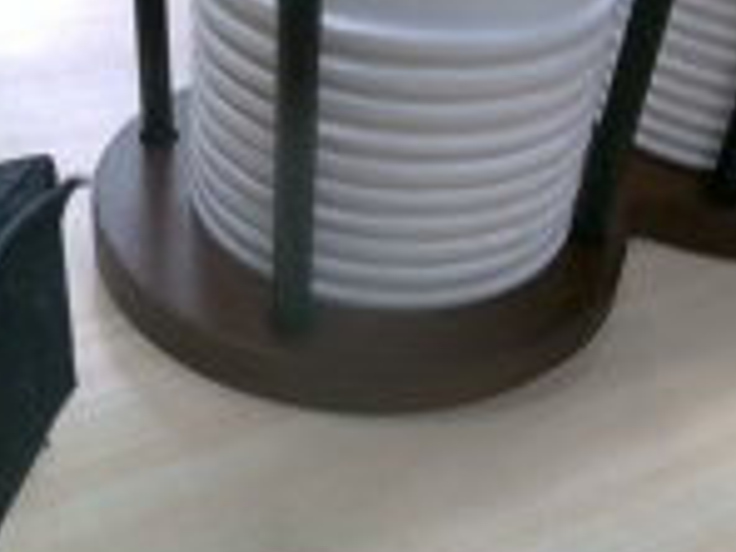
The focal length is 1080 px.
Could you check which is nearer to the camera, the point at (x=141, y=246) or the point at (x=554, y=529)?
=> The point at (x=554, y=529)
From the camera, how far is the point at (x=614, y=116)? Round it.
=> 20cm
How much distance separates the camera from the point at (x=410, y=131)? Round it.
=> 17cm
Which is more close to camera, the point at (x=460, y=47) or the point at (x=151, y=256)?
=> The point at (x=460, y=47)
